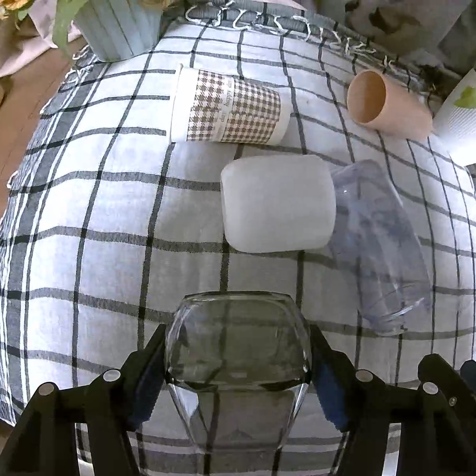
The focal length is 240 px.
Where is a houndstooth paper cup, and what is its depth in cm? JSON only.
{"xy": [212, 106], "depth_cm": 14.4}
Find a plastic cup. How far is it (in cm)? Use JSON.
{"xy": [405, 114], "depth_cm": 18.2}
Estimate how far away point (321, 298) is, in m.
0.18
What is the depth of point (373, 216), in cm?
13.8
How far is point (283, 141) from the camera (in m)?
0.21
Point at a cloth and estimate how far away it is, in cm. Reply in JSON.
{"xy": [110, 231], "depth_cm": 17.3}
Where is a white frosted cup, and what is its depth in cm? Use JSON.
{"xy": [278, 201], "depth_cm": 13.2}
